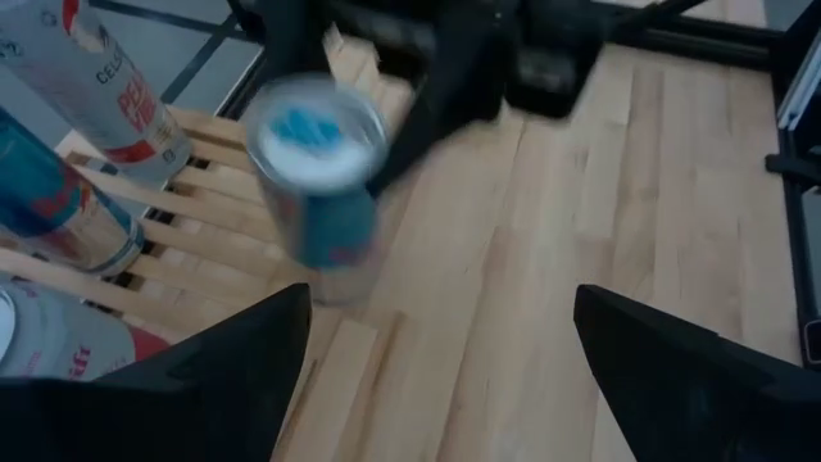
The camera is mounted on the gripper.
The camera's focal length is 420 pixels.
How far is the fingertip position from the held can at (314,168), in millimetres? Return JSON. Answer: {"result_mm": 71}
